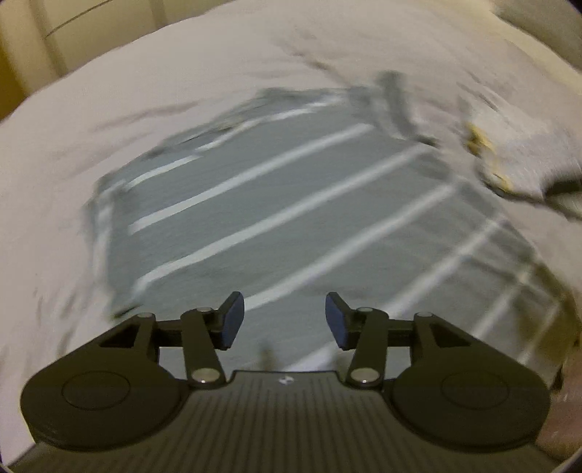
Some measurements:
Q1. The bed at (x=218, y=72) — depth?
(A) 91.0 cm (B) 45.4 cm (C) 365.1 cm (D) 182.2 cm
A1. B

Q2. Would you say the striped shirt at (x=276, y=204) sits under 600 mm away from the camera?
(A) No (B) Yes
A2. B

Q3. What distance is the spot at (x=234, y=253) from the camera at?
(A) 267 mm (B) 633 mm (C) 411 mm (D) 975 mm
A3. A

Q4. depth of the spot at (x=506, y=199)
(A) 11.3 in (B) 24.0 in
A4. A

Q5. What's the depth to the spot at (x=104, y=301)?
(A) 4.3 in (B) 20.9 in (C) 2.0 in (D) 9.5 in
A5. D

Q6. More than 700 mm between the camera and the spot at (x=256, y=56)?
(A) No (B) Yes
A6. A

